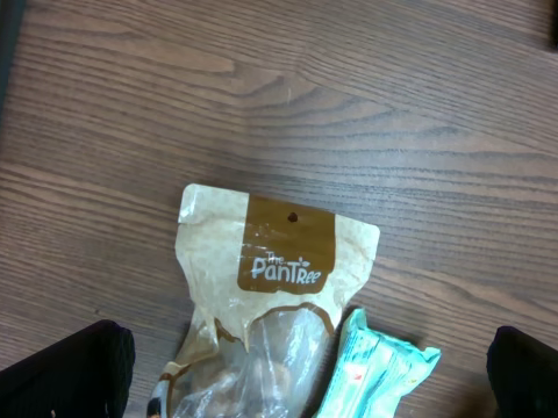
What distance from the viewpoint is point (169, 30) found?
29.8 centimetres

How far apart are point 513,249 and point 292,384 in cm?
21.1

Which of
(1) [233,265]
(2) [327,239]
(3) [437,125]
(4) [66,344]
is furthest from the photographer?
(3) [437,125]

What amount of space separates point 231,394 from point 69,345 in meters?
0.22

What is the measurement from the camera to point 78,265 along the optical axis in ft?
1.00

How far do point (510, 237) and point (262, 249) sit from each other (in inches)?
8.24

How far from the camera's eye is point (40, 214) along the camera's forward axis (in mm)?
305

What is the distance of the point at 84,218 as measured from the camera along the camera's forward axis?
0.30 m

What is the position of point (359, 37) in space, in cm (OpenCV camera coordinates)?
(6.5, -13.6, 29.6)

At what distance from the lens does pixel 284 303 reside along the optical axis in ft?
0.85

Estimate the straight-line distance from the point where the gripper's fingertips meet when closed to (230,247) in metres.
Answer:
0.16

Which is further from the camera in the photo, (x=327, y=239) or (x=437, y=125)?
(x=437, y=125)

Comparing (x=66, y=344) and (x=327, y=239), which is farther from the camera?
(x=327, y=239)

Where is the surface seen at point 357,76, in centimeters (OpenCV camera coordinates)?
(6.3, -10.6, 29.7)

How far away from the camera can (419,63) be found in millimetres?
295

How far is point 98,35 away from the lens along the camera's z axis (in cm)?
29.9

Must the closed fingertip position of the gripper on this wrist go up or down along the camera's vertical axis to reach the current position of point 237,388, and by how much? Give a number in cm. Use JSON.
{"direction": "down", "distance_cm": 9.4}

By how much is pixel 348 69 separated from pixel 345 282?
0.551 feet

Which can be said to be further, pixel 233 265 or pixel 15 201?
pixel 15 201

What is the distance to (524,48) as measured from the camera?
29.4 cm

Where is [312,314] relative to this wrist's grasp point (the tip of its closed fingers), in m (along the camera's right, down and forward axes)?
(0.018, 0.043, 0.179)

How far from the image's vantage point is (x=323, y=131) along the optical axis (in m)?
0.30

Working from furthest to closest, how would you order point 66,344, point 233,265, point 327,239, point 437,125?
point 437,125 → point 327,239 → point 233,265 → point 66,344

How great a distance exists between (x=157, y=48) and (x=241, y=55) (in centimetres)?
6.5

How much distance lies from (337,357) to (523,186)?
20.6cm

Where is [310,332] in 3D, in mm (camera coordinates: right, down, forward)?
(24, 92, 278)

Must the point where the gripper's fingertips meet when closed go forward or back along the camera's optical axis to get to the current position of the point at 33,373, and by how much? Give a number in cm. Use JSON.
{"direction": "back", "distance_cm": 2.5}
